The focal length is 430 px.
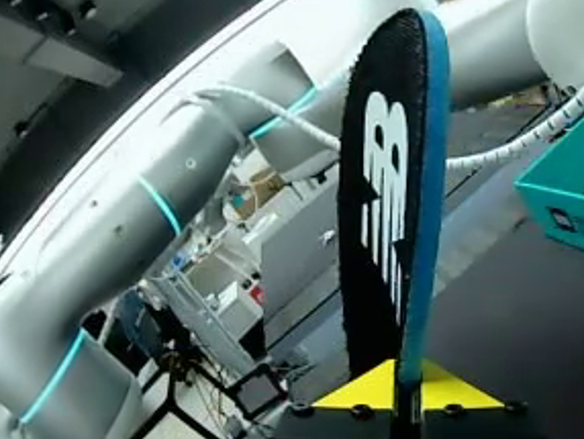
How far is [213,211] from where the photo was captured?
66.94 inches

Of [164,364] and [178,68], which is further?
[178,68]

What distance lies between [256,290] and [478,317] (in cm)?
242.1

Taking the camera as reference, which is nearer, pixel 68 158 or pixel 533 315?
pixel 533 315

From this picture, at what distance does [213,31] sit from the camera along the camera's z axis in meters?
4.535

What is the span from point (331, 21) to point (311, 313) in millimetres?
4096

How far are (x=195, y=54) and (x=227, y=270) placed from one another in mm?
2374

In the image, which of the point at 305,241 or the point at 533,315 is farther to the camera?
the point at 305,241

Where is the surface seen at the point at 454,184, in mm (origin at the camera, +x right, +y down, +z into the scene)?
(523, -113, 1316)

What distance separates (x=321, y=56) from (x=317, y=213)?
9.474 feet

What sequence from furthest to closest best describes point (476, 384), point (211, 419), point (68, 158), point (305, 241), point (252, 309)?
point (68, 158) > point (211, 419) > point (252, 309) > point (305, 241) > point (476, 384)

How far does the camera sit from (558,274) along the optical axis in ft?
2.087

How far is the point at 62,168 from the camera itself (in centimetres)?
473.0

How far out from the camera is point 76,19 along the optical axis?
135.36 inches

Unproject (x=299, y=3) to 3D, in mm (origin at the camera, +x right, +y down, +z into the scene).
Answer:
(-35, -2456, 4506)

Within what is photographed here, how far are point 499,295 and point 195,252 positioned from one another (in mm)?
4308

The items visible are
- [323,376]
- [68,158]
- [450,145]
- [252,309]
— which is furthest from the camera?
[68,158]

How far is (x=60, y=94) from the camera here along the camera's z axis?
14.875ft

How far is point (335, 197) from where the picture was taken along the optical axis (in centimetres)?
233.4

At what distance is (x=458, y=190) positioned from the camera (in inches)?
50.09

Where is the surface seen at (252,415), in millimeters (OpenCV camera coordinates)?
(-230, 905, 1870)

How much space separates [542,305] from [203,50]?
4.615 m

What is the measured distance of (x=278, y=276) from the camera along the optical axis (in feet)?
6.293
